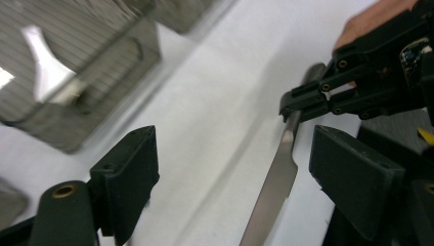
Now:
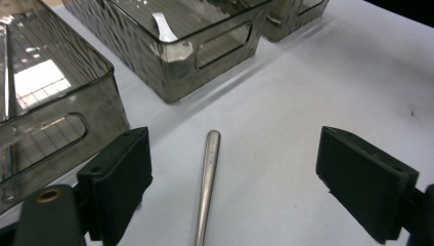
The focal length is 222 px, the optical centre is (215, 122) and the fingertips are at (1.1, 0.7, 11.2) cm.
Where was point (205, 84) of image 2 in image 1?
[107, 116]
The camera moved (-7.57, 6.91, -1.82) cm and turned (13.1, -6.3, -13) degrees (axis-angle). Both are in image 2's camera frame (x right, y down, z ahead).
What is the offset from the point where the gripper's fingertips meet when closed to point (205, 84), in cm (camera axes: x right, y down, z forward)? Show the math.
Same point in image 1: (107, 116)
Lens distortion: small
With the camera's turn undone = (107, 116) rotated by (-13.1, 6.3, 13) degrees = (133, 145)
Disparity in x = 133 - 205 = -72 px
Pixels from centre = 133 - 215 = -82 px
Depth = (focal length * move right - pixels from centre * move ahead) / disparity = (222 * (-7.57) - (-82) * (-1.82)) / (-72) = (-1680.54 - 149.24) / (-72) = -1829.78 / (-72) = 25.4 cm
Right of the camera = (x - centre x) * depth / focal length = (205 - 215) * 25.4 / 222 = -1.1 cm
Down from the camera = (y - centre y) * depth / focal length = (84 - 122) * 25.4 / 222 = -4.3 cm
Offset = (right, down, depth) - fingertips = (-1.1, -4.3, 25.4) - (1.1, 0.7, 11.2) = (-2.2, -5.0, 14.2) cm
Between the fingers? no
